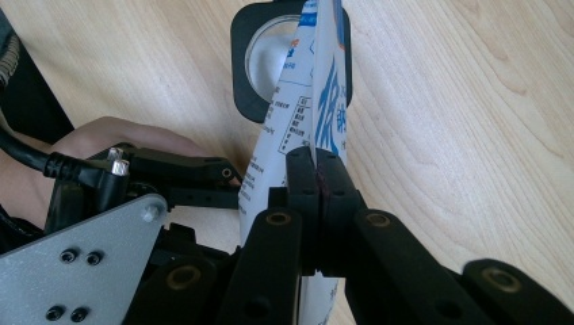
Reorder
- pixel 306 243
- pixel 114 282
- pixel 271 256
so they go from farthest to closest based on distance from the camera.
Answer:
pixel 114 282
pixel 306 243
pixel 271 256

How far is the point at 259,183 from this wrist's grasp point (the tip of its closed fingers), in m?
0.040

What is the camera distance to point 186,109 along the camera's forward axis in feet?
0.875

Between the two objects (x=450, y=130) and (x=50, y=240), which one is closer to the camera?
(x=50, y=240)

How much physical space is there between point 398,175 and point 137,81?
251 millimetres

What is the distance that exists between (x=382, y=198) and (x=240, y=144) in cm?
13.6

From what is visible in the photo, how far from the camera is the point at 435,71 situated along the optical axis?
254mm

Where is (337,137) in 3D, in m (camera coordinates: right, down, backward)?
(0.025, -0.012, -0.142)

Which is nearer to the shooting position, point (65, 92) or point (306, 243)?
point (306, 243)

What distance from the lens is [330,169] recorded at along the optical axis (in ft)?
0.309

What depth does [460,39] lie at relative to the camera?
0.826ft

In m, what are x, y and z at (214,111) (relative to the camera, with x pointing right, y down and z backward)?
(-0.065, -0.046, -0.265)

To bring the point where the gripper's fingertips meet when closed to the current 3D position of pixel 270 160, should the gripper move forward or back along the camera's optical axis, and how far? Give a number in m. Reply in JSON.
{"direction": "forward", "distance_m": 0.028}

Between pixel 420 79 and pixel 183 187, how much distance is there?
8.47 inches

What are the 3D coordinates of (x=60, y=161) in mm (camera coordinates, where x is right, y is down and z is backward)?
(-87, 0, -112)

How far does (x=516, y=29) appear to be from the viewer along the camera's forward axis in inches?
9.81

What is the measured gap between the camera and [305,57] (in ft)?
0.422

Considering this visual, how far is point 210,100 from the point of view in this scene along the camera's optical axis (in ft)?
0.870

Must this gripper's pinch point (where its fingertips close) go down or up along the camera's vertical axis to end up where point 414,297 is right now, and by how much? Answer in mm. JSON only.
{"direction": "down", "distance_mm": 16}

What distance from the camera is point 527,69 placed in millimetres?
251

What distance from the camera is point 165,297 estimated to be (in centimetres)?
5.1

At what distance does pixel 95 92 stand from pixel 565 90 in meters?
0.416

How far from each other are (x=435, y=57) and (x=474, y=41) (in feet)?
0.117

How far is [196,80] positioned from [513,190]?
0.298 metres

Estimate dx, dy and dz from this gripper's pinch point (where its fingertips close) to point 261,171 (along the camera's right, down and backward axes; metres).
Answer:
(-0.021, -0.002, -0.033)

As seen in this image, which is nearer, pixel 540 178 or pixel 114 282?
pixel 114 282

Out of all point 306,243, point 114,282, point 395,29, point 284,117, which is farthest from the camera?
point 395,29
